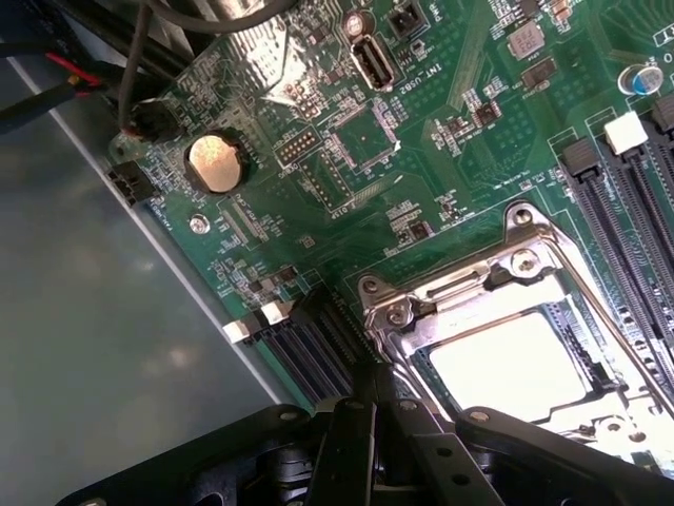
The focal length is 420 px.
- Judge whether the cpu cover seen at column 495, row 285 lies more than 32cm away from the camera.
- No
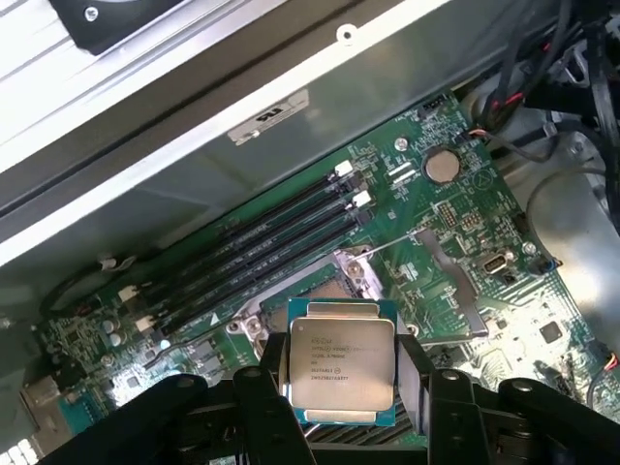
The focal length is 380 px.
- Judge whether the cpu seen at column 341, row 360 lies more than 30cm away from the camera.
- No
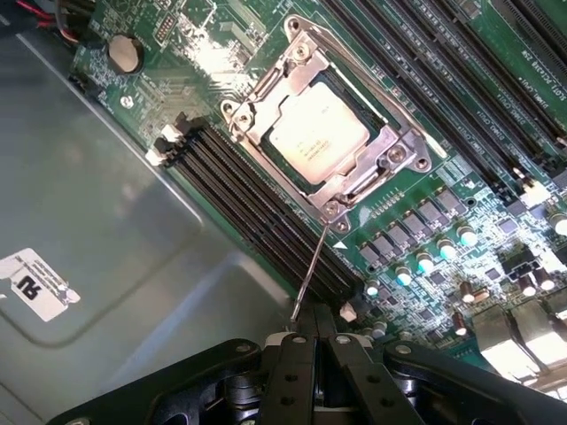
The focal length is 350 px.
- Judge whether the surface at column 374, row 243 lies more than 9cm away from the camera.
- Yes
